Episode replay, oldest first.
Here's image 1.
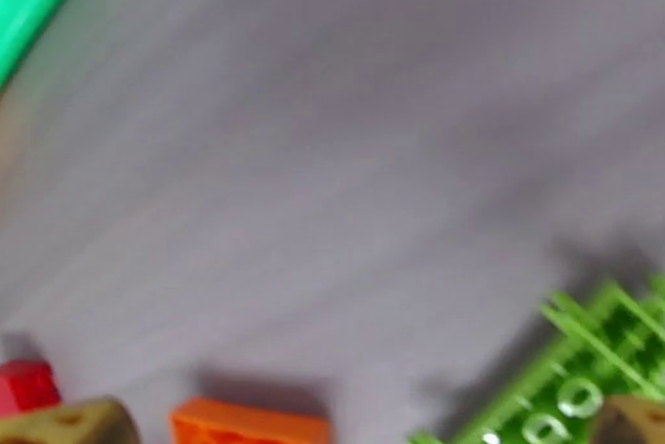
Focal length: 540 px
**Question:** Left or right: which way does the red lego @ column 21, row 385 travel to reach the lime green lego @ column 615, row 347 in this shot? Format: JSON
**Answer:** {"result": "right"}

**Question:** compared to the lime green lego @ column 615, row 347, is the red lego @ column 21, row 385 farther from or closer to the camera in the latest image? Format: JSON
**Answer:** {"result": "farther"}

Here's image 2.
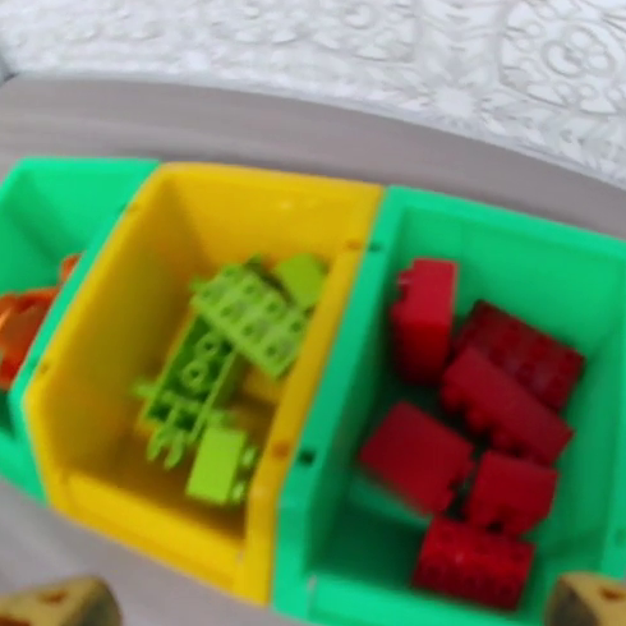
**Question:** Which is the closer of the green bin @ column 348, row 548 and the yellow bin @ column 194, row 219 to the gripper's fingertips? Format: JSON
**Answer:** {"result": "green bin"}

